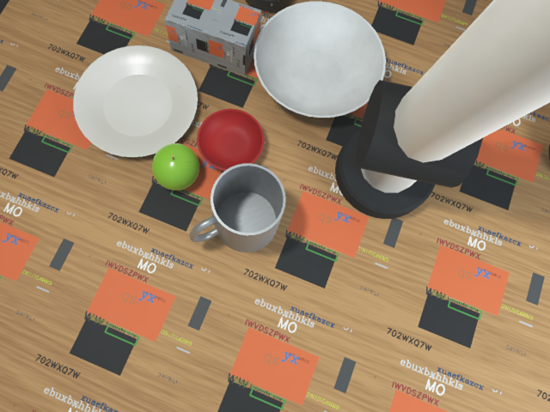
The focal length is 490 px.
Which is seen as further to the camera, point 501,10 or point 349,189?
point 349,189

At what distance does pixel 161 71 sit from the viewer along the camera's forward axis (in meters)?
0.724

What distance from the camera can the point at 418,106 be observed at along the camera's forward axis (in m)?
0.457

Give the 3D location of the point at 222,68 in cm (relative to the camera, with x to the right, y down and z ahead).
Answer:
(-8.0, -20.9, 74.2)

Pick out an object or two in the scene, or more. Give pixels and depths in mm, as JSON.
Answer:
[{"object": "plate", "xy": [135, 100], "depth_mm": 714}, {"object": "bowl", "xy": [229, 138], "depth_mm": 710}, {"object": "box", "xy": [214, 32], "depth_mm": 672}]

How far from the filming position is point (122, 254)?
656 mm

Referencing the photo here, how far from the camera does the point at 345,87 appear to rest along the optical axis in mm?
745

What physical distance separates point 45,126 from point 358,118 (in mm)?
458

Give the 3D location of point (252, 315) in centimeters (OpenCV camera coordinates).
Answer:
(-3.0, 14.4, 64.9)

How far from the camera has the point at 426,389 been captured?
0.642 metres

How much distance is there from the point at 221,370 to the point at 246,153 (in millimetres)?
298

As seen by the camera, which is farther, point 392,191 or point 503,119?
point 392,191

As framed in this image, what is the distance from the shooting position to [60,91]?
713 mm

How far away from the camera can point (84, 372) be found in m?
0.612

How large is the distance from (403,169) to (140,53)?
0.422 metres

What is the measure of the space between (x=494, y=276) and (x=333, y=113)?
1.032 ft

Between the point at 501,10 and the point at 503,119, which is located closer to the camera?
the point at 501,10

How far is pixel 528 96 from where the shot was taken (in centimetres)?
33.3
